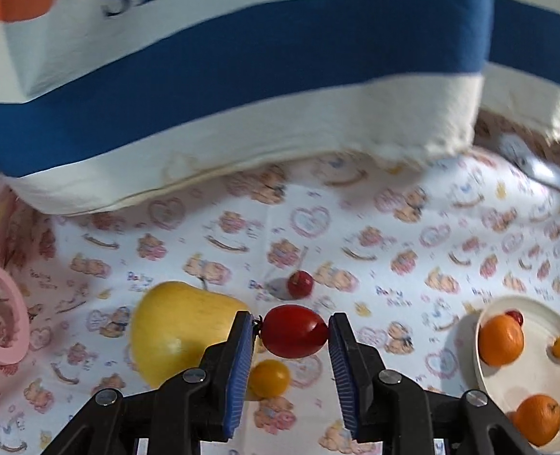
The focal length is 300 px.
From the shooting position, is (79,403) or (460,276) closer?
(79,403)

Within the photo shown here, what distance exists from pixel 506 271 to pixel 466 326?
132 millimetres

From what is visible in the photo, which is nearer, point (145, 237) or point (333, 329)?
point (333, 329)

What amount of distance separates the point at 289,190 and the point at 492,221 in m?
0.23

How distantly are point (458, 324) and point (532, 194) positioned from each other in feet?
0.57

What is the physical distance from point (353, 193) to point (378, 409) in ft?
0.68

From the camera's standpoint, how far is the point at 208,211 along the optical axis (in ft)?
0.85

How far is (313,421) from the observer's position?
0.18m

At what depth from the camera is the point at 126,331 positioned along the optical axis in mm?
229

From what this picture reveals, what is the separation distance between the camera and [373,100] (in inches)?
6.08

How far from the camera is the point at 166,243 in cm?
27.2

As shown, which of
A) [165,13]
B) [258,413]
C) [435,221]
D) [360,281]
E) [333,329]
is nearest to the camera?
[333,329]

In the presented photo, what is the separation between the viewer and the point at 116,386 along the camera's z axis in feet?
0.60

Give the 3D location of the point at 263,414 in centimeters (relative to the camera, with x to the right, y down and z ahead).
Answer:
(-1.3, 13.4, 18.2)

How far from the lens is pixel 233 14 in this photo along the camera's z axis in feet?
0.48

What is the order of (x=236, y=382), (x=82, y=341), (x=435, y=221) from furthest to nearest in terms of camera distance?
(x=435, y=221) → (x=82, y=341) → (x=236, y=382)

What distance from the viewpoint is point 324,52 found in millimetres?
156

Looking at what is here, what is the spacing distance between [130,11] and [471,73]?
0.21m

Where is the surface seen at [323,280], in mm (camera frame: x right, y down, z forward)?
(45, 54, 298)

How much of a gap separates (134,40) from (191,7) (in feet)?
0.14

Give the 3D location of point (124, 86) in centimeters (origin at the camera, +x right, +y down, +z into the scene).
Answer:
(-10.5, -9.6, 16.4)

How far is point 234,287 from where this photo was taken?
11.24 inches

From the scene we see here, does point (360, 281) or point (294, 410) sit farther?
point (360, 281)
